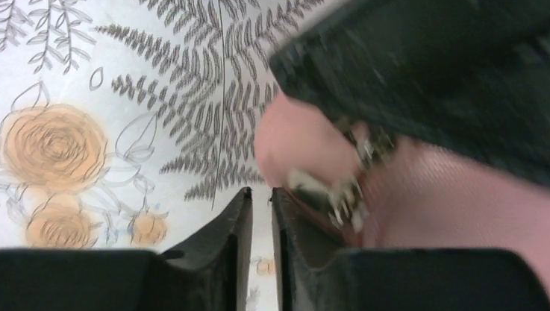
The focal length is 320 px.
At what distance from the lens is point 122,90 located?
0.138 meters

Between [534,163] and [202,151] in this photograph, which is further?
[202,151]

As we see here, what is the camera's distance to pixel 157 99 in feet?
0.474

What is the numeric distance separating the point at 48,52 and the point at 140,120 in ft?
0.143

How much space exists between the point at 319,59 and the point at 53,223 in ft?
0.478

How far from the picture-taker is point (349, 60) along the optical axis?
2.66 inches

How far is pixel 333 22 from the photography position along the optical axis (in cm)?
6.6

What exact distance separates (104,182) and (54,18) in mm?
72

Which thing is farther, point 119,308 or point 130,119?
point 130,119

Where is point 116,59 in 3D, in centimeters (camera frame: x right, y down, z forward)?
(-6.7, -4.1, 13.4)

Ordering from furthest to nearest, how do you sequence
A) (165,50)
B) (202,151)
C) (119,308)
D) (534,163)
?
(202,151)
(165,50)
(534,163)
(119,308)

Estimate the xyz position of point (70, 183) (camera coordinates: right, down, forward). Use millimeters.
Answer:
(-93, 13, 143)

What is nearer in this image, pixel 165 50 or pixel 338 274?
pixel 338 274

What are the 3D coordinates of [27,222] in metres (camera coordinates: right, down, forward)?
(-0.113, 0.031, 0.142)

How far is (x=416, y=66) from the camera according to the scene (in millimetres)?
62

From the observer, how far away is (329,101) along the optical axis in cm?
7.3

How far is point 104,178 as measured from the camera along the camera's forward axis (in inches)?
5.81

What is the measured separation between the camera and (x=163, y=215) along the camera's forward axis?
0.164 m

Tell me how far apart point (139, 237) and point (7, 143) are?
0.235ft

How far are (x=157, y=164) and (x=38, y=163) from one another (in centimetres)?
5.0

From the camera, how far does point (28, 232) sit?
0.143 meters

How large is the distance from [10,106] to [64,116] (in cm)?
2.0

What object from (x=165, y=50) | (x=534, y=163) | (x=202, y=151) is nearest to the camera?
(x=534, y=163)
